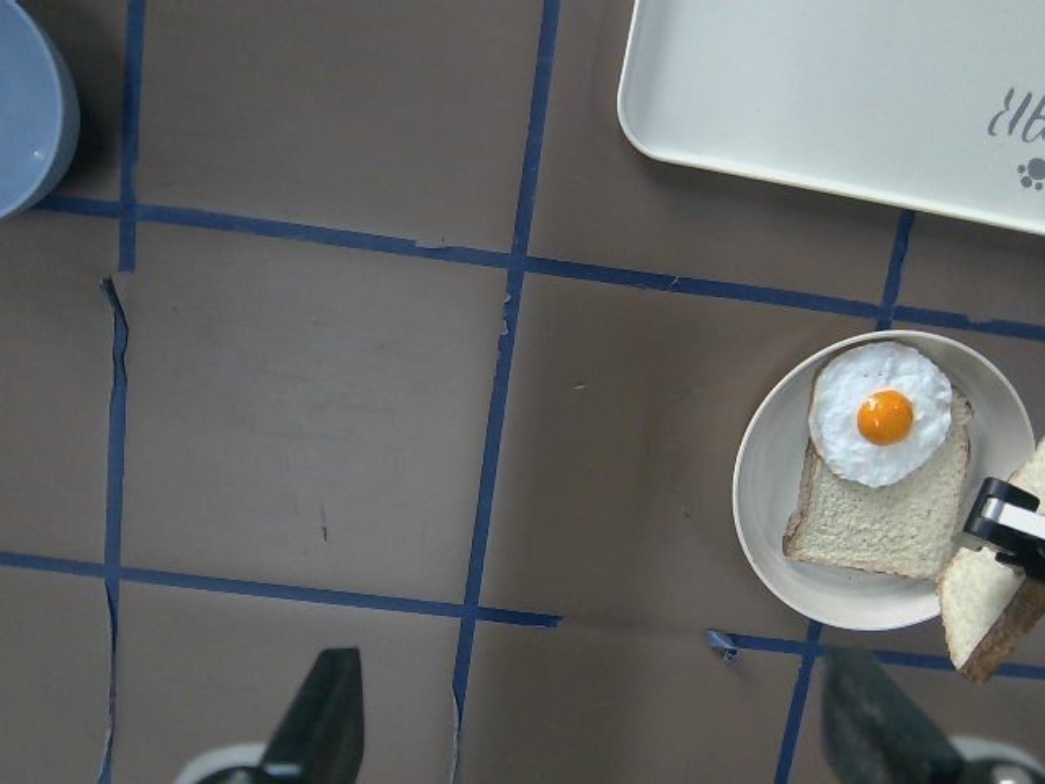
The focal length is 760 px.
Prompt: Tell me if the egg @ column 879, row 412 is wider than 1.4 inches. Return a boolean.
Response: True

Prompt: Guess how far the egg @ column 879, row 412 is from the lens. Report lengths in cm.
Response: 46.5 centimetres.

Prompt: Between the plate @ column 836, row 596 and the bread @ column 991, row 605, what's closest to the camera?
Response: The bread.

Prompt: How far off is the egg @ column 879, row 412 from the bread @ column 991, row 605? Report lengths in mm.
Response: 133 millimetres.

